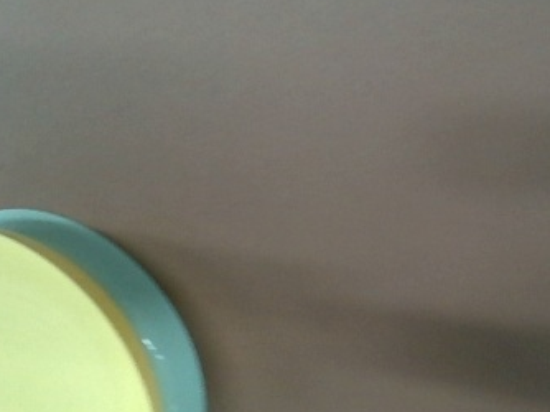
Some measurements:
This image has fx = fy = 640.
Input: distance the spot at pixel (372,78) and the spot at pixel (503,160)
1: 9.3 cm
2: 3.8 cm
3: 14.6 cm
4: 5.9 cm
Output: 4
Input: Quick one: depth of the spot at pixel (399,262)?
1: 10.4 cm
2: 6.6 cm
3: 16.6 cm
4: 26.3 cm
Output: 4
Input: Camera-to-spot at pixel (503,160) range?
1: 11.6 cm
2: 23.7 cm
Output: 2
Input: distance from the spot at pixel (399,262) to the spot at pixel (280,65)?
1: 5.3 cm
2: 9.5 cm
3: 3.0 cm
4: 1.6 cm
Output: 2
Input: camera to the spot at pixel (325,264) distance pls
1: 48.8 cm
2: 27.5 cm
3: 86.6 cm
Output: 2
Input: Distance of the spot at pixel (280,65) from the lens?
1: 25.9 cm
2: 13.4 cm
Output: 1
